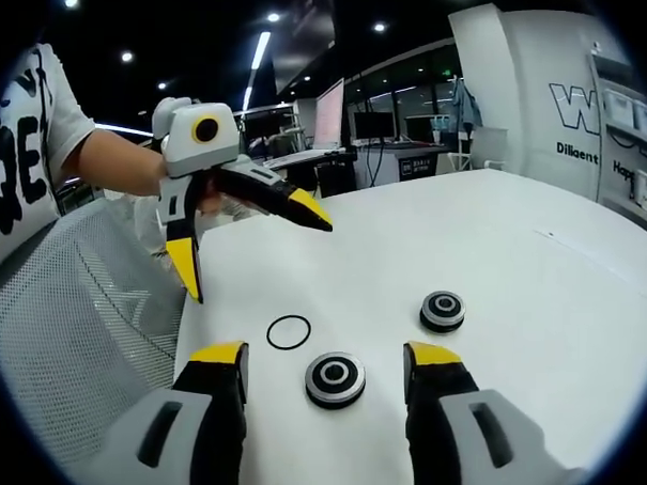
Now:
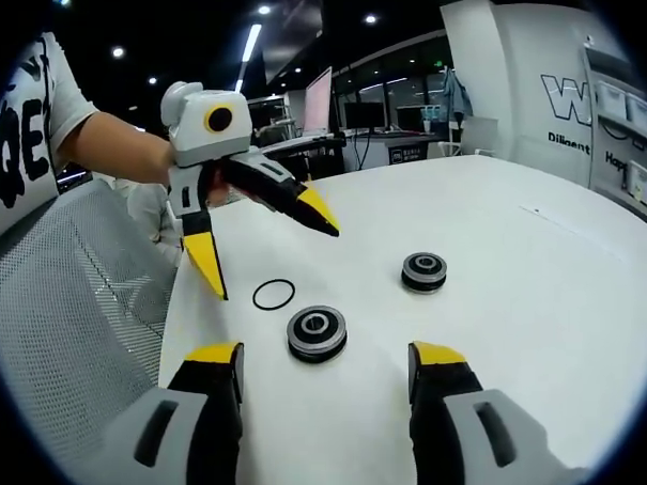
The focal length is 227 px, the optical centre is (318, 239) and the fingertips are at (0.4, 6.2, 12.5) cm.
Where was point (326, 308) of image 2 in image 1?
[345, 354]
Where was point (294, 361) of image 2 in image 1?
[313, 407]
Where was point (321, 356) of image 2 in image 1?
[340, 404]
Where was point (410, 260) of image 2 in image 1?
[429, 300]
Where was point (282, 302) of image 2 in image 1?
[298, 342]
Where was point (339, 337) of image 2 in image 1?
[358, 386]
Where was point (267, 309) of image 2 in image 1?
[282, 348]
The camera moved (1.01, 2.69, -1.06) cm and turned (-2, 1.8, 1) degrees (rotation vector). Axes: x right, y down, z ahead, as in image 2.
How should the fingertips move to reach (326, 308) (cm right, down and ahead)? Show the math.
Match in image 1: (345, 354)
Lens distortion: too large to triangulate
Depth: about 16.2 cm
Right of the camera: about 0.6 cm
Down from the camera: about 5.1 cm
Offset = (right, down, depth) - fingertips = (0.6, 5.1, 16.2) - (0.4, 6.2, 12.5) = (0.2, -1.1, 3.7) cm
If I closed now, would that point be between the fingertips? no
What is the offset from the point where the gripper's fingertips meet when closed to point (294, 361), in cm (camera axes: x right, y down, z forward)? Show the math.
Match in image 1: (313, 407)
Lens distortion: too large to triangulate
Depth: about 14.1 cm
Right of the camera: about -1.6 cm
Down from the camera: about 8.5 cm
Offset = (right, down, depth) - fingertips = (-1.6, 8.5, 14.1) - (0.4, 6.2, 12.5) = (-2.0, 2.3, 1.6) cm
If I closed now, would that point be between the fingertips? no
